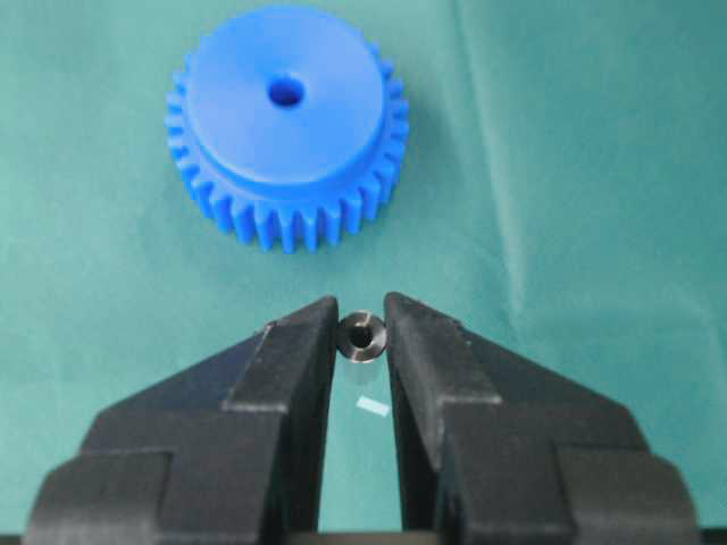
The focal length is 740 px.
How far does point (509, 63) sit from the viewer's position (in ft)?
1.049

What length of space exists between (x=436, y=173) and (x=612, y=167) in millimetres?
73

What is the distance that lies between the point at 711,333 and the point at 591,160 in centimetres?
8.3

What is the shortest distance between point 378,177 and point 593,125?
0.353ft

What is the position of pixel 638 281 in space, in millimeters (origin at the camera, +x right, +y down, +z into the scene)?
(108, -1, 286)

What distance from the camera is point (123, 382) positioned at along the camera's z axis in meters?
0.265

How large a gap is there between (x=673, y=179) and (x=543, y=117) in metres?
0.059

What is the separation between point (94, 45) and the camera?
12.39 inches

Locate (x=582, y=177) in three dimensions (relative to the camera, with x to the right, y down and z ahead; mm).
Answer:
(91, -43, 300)

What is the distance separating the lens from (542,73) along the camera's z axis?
12.56 inches

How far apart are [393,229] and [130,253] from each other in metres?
0.101

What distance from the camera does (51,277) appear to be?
278mm

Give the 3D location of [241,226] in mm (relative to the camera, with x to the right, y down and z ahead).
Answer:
(-42, -20, 262)

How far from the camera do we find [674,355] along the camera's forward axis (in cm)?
27.7

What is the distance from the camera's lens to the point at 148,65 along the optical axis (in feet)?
1.027

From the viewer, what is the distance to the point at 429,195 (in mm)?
294

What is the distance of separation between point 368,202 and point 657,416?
131 millimetres

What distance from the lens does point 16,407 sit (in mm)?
261
